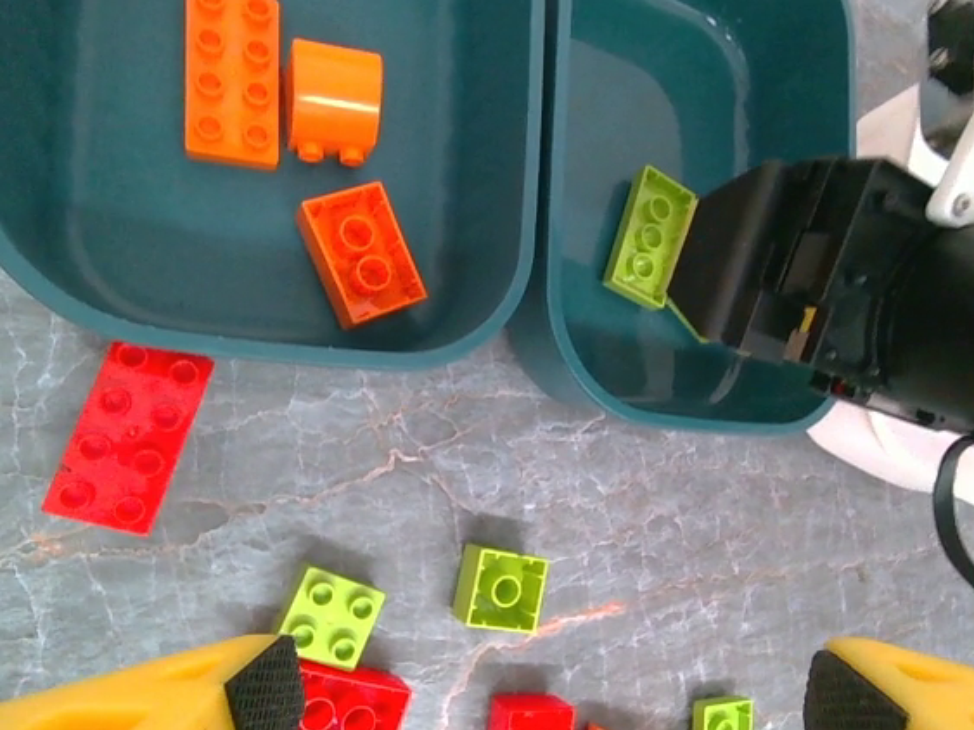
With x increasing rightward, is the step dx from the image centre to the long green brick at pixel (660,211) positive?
Yes
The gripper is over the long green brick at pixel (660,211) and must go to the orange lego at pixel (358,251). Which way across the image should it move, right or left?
Left
